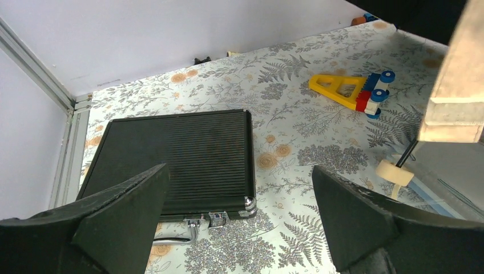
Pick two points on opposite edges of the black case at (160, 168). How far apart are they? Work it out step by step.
Physical size: about 29.2 cm
Opposite edges: (87, 172), (253, 163)
Size in the image = sqrt((253 - 87)^2 + (172 - 163)^2) = 166 px
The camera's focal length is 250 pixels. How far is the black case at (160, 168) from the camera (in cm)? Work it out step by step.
Depth = focal length * physical size / size in the image = 250 * 29.2 / 166 = 44.0 cm
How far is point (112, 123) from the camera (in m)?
0.498
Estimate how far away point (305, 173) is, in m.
0.460
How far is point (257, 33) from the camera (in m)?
0.698
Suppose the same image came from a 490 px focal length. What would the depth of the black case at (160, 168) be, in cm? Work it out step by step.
Depth = focal length * physical size / size in the image = 490 * 29.2 / 166 = 86.2 cm
